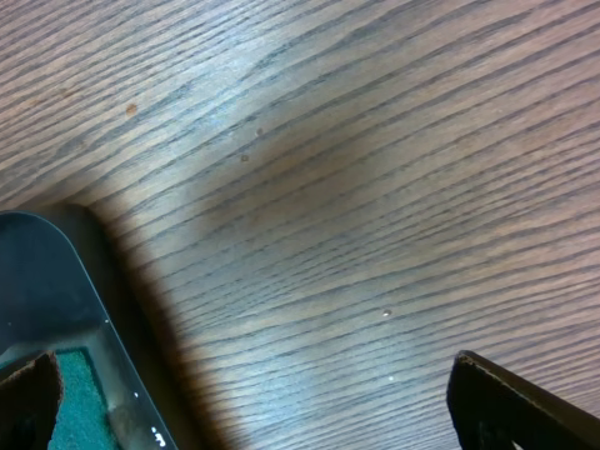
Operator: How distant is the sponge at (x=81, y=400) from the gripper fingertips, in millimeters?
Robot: 146
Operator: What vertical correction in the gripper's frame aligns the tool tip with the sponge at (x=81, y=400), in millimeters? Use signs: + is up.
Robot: -92
